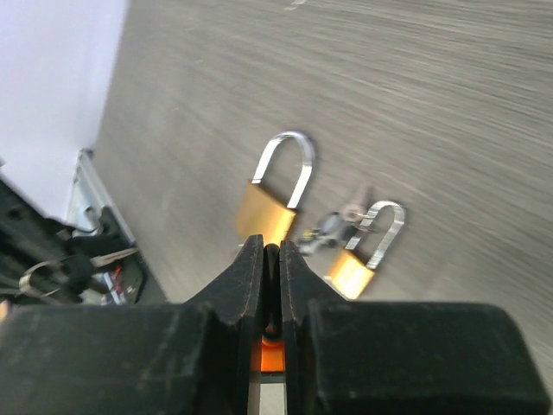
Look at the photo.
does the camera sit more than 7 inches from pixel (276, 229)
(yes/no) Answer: yes
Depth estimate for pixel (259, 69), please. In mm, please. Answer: 333 millimetres
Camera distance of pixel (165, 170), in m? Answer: 0.462 metres
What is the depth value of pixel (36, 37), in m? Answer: 0.581 metres
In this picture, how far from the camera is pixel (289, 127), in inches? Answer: 11.9 inches
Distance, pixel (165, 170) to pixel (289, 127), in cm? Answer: 23.0 centimetres
